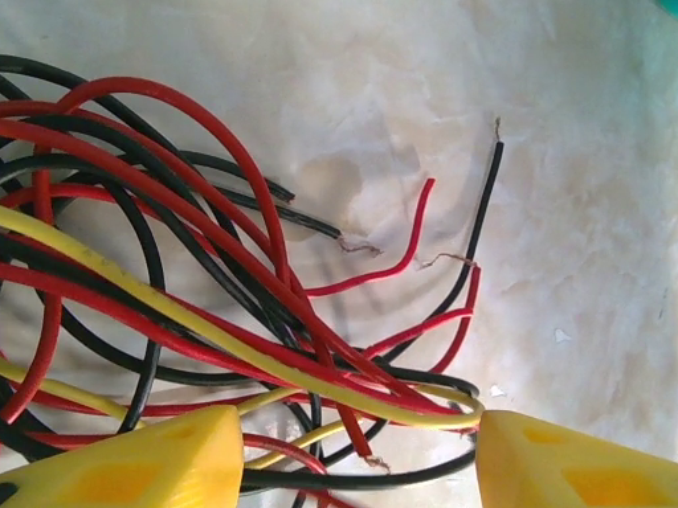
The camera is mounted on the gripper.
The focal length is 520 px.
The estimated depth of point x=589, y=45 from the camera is 0.25 metres.
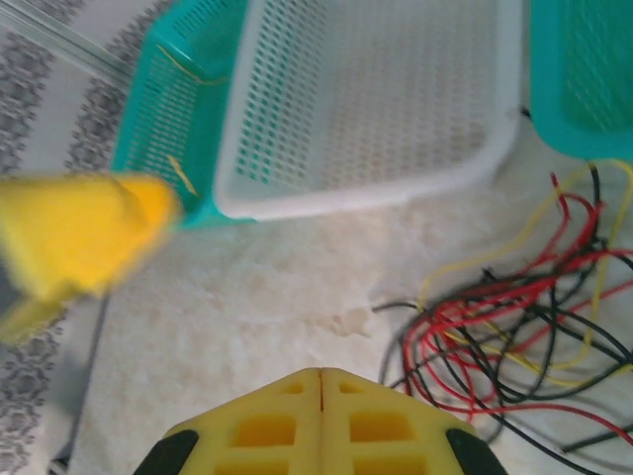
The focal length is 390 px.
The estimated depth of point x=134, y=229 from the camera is 0.13 metres.
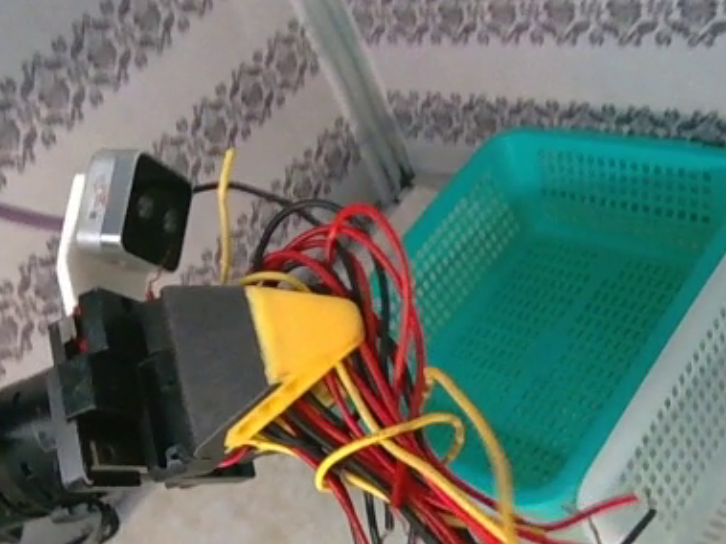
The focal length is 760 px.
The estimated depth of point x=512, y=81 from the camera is 0.79 metres.
